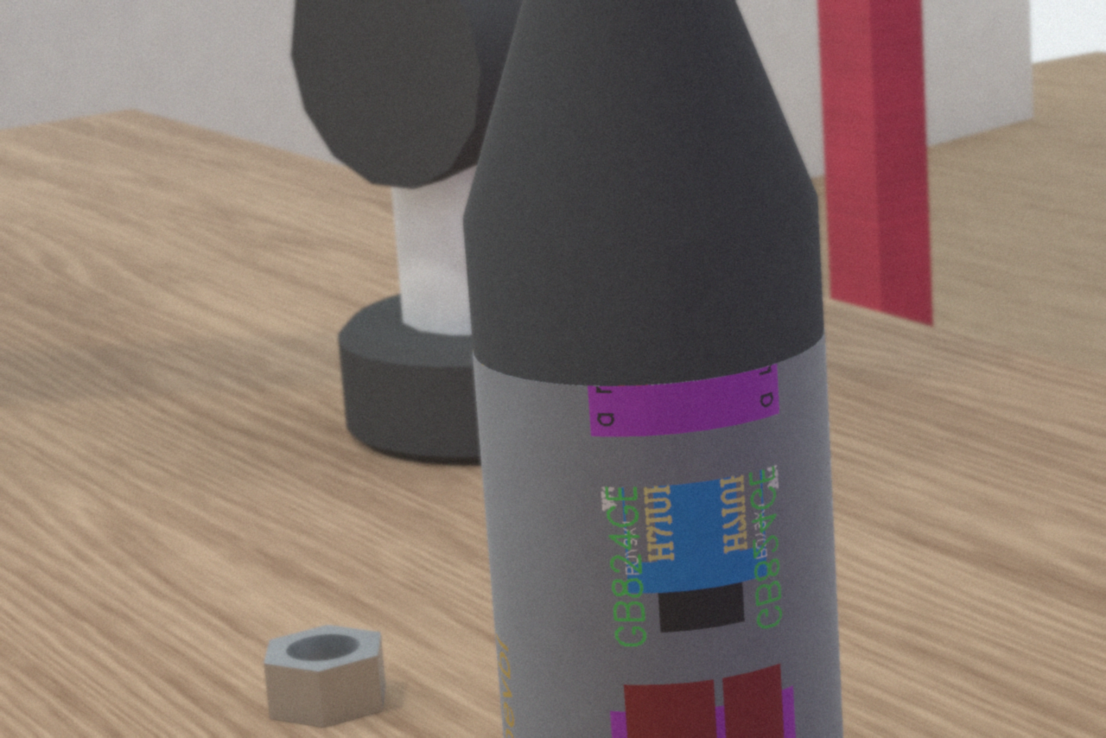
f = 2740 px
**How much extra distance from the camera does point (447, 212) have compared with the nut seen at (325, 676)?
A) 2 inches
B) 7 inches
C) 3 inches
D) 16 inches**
B

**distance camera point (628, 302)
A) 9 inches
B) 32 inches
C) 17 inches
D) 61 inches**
C

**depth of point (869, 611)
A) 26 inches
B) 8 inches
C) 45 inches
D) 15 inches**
A

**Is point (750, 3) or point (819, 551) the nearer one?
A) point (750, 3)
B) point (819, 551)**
B

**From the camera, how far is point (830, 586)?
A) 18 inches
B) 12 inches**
A

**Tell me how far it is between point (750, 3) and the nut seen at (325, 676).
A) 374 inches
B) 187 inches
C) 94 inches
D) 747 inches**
B

